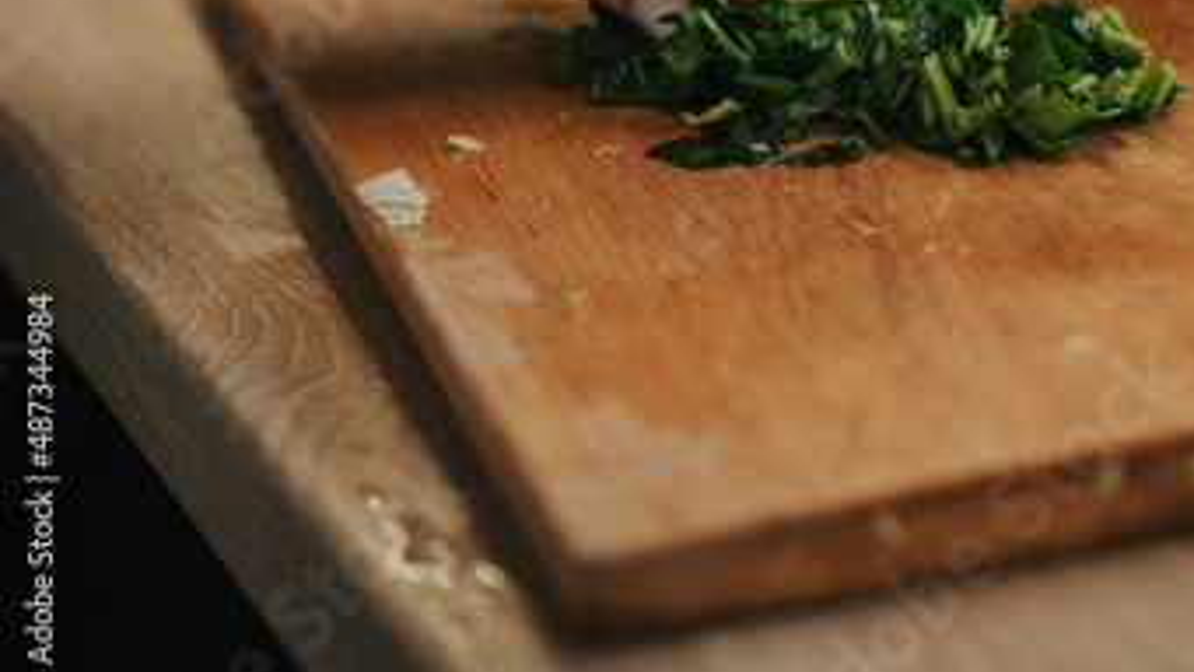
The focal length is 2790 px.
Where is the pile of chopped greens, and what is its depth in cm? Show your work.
Pixel: (873, 68)
Endpoints: (558, 75), (1167, 68)
Span in the image = √((1167 - 558)² + (75 - 68)²) = 609 px
Actual span ≈ 13.4 cm
Depth = focal length × actual span / span in the image = 2790 × 13.4 / 609 = 61.4 cm
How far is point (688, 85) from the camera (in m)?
0.625
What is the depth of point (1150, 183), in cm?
59.0
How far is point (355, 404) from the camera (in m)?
0.554
